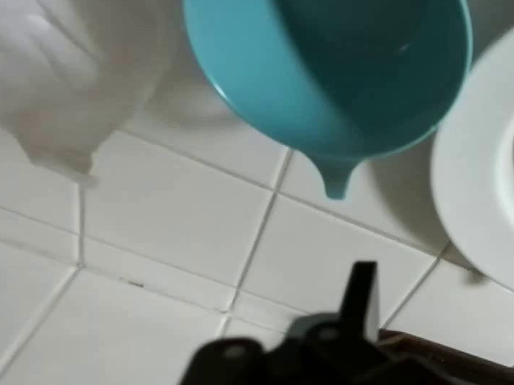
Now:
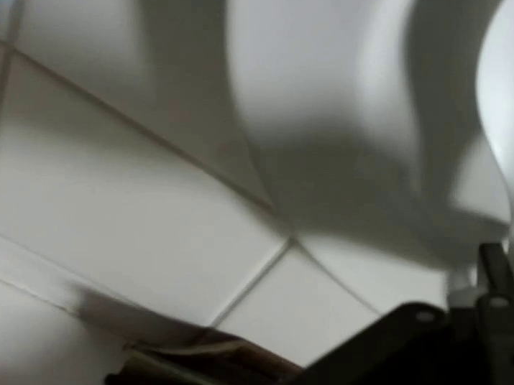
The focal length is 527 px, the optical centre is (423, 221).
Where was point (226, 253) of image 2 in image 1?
[398, 276]
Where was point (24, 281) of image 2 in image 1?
[264, 320]
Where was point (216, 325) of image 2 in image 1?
[390, 324]
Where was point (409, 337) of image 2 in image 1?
on the gripper
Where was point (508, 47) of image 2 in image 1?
out of view
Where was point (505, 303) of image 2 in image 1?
on the gripper
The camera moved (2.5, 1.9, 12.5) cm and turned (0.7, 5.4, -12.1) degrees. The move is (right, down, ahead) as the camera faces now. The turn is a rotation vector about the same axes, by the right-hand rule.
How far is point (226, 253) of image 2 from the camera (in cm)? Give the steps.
Match in image 1: (398, 276)
Lens distortion: small
Corrected for the turn = (398, 276) rotated by (-0.7, -5.4, 12.1) degrees = (336, 271)
Shift in x = 336 - 226 = 110 px
Pixels from centre = 336 - 423 = -87 px
Depth = (focal length * move right - pixels from centre * move ahead) / shift = (527 * 2.5 - (-87) * 12.5) / 110 = (1317.5 - (-1087.5)) / 110 = 2405 / 110 = 21.9 cm
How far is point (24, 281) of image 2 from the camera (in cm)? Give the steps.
Match in image 1: (264, 320)
Lens distortion: small
Corrected for the turn = (264, 320) rotated by (-0.7, -5.4, 12.1) degrees = (189, 288)
Shift in x = 189 - 24 = 165 px
Pixels from centre = 189 - 423 = -234 px
Depth = (focal length * move right - pixels from centre * move ahead) / shift = (527 * 2.5 - (-234) * 12.5) / 165 = (1317.5 - (-2925)) / 165 = 4242.5 / 165 = 25.7 cm
